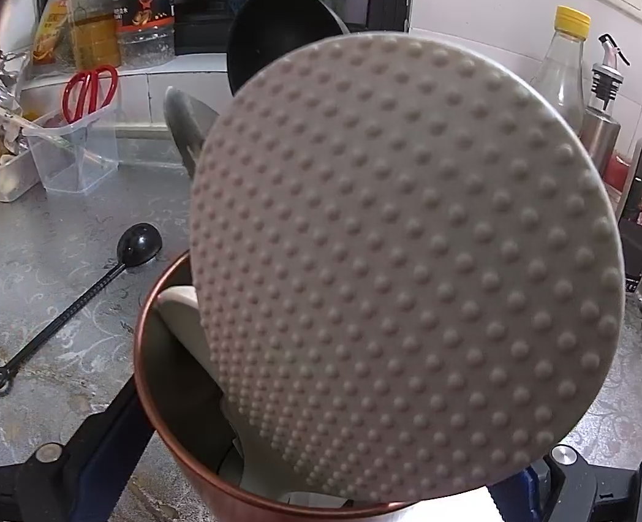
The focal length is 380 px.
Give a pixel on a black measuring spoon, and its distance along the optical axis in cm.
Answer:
(81, 302), 25.1 cm

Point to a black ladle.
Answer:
(277, 26)

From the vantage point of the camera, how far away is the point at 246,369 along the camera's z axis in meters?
0.07

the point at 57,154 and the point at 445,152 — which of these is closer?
the point at 445,152

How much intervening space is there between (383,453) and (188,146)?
7.8 cm

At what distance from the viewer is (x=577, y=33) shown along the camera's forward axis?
20.8cm

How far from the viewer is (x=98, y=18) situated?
0.35m

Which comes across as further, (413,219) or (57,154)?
(57,154)

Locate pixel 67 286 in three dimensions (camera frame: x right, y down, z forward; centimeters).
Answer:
(-21.1, 2.1, 26.3)

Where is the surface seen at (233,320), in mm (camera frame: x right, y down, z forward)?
(-15, 10, 64)

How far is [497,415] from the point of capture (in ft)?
0.14

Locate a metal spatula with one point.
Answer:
(185,130)

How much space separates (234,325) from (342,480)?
34mm

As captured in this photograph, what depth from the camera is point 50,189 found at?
374mm

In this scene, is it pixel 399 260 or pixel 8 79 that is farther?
pixel 8 79

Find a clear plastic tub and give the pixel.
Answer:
(75, 161)

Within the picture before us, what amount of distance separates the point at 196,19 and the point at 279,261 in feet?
1.81

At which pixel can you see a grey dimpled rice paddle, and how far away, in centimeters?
(405,265), 4.4 centimeters

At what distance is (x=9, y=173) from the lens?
1.093 ft

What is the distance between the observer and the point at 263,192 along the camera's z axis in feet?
0.17

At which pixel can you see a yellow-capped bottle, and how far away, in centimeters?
(565, 69), 23.2 centimeters

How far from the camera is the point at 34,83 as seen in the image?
39.8cm

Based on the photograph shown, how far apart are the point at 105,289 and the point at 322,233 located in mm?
277
